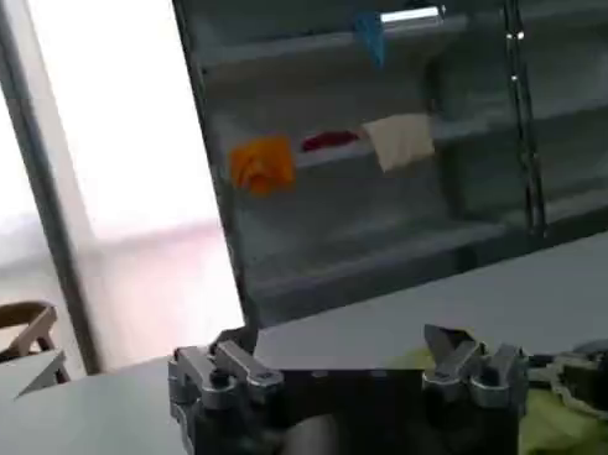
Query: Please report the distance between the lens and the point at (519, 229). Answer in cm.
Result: 133.6
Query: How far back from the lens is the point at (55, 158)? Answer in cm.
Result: 166.8
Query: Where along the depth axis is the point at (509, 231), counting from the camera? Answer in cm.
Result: 136.9
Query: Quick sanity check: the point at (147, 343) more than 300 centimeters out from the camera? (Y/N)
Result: N
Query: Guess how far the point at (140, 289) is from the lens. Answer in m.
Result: 1.761
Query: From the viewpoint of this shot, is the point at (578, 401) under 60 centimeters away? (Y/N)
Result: Y
